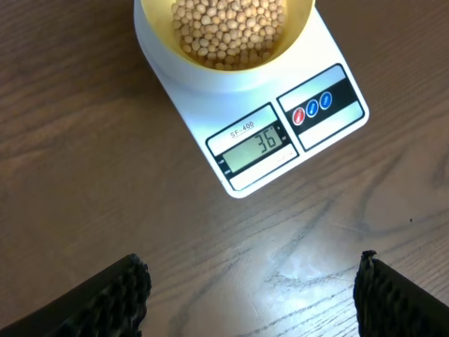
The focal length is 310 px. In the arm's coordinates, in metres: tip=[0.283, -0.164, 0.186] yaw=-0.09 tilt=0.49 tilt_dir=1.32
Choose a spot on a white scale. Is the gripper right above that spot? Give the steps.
White scale: pixel (262, 131)
Going straight down, the gripper lands at: (236, 209)
Offset right in the image ≈ 0.022 m
Offset up in the image ≈ 0.071 m
Image right, in the arm's axes = (cos(yaw), sin(yaw)) = (cos(-0.09), sin(-0.09)) = (0.996, -0.090)
Image up, in the arm's axes = (-sin(yaw), cos(yaw)) = (0.090, 0.996)
Move = offset right · image right + offset up · image up = 0.022 · (0.996, -0.090) + 0.071 · (0.090, 0.996) = (0.028, 0.069) m
New position = tip + move = (0.283, -0.164) + (0.028, 0.069) = (0.311, -0.095) m
Distance to move = √(0.028² + 0.069²) = 0.074 m
Lined up (within 0.02 m)? 0.074 ≥ 0.02, so no
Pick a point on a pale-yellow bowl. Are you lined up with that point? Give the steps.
Pale-yellow bowl: pixel (292, 21)
Going straight down, the gripper lands at: (236, 209)
Offset right in the image ≈ 0.040 m
Offset up in the image ≈ 0.152 m
Image right, in the arm's axes = (cos(yaw), sin(yaw)) = (cos(-0.09), sin(-0.09)) = (0.996, -0.090)
Image up, in the arm's axes = (-sin(yaw), cos(yaw)) = (0.090, 0.996)
Move = offset right · image right + offset up · image up = 0.040 · (0.996, -0.090) + 0.152 · (0.090, 0.996) = (0.054, 0.148) m
New position = tip + move = (0.283, -0.164) + (0.054, 0.148) = (0.337, -0.016) m
Distance to move = √(0.054² + 0.148²) = 0.158 m
Lined up (within 0.02 m)? 0.158 ≥ 0.02, so no
